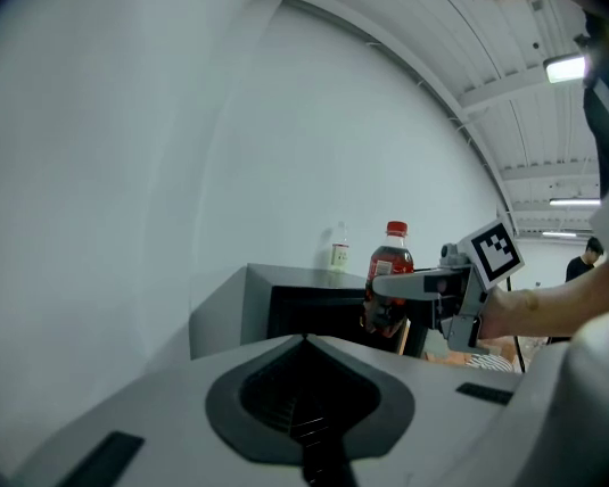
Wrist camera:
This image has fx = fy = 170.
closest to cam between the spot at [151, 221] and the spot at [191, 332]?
spot at [151, 221]
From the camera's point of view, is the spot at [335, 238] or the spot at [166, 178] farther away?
spot at [335, 238]
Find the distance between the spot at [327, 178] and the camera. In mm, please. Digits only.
699
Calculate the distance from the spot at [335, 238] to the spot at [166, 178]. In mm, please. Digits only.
642
